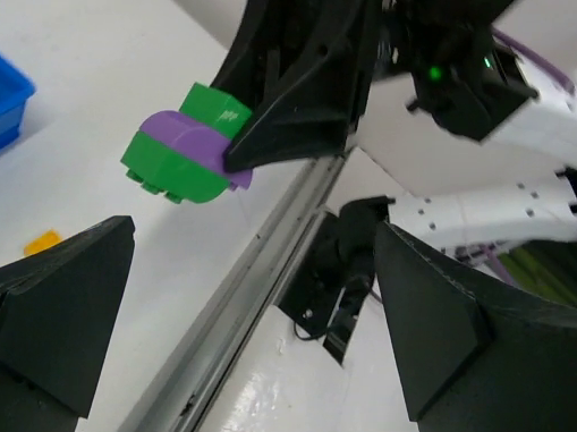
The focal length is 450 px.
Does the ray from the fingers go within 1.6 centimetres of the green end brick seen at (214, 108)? no
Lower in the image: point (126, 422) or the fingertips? point (126, 422)
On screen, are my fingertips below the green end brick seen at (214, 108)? yes
